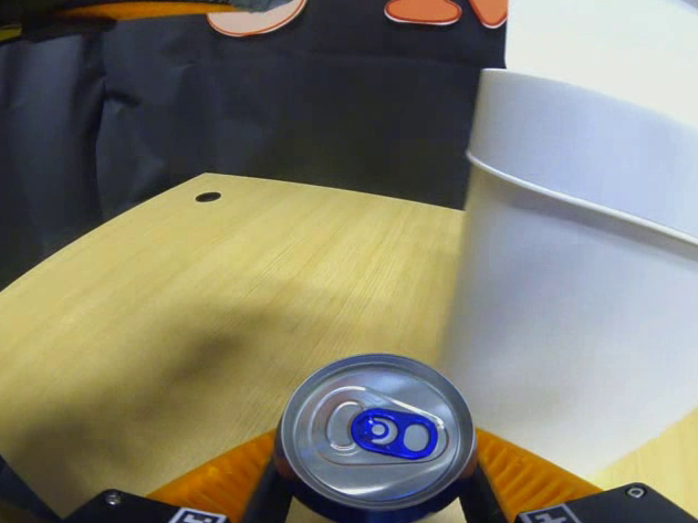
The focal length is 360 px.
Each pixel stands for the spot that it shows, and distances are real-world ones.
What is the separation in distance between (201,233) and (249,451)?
506 millimetres

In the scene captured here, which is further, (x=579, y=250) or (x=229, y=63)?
(x=229, y=63)

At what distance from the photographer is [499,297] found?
0.150 meters

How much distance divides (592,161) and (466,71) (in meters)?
0.456

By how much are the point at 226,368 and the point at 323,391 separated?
9.73 inches

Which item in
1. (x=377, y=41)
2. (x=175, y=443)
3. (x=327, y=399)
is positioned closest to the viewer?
(x=327, y=399)

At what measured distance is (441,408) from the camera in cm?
10.3

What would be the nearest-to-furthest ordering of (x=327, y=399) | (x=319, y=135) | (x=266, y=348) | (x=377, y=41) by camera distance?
(x=327, y=399) → (x=266, y=348) → (x=377, y=41) → (x=319, y=135)

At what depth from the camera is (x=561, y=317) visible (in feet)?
0.430

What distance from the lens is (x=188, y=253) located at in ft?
1.638

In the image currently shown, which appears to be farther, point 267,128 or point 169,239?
point 267,128

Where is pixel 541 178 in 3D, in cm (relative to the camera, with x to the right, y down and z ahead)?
(6.9, -3.5, 11.1)

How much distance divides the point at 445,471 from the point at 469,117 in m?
0.551

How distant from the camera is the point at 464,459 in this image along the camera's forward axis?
0.299ft

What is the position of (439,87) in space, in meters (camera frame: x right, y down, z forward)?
(0.137, -0.311, 0.478)

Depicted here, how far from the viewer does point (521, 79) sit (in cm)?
10.2

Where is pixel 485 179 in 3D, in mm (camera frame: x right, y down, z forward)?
(57, -40, 137)

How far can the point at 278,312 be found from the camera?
1.279 feet

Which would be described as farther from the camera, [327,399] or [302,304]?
[302,304]

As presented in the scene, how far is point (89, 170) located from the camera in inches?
24.44

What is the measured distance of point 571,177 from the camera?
0.104 meters

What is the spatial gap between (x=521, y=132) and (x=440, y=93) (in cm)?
45.3

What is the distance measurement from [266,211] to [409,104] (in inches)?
12.85
